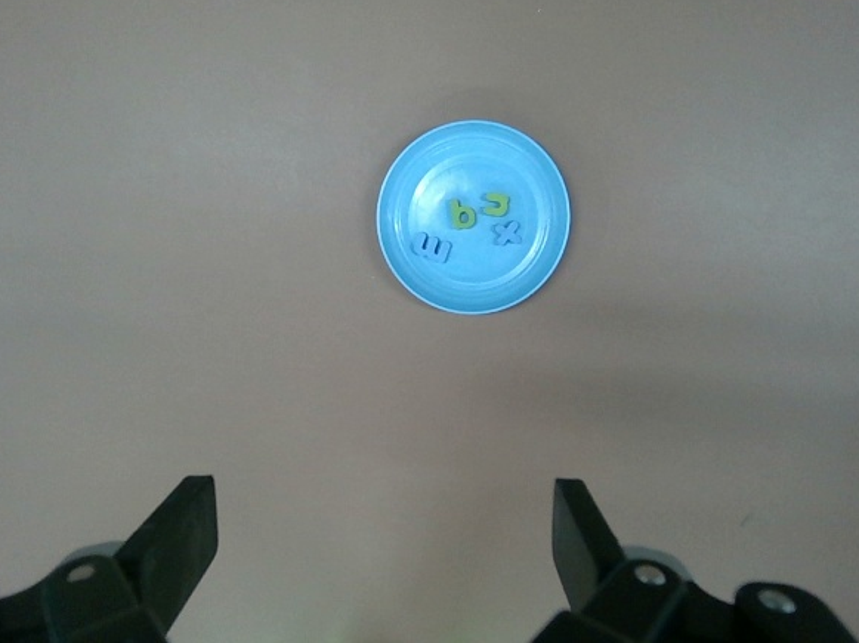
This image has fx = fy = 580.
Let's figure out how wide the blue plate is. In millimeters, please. approx. 199 mm
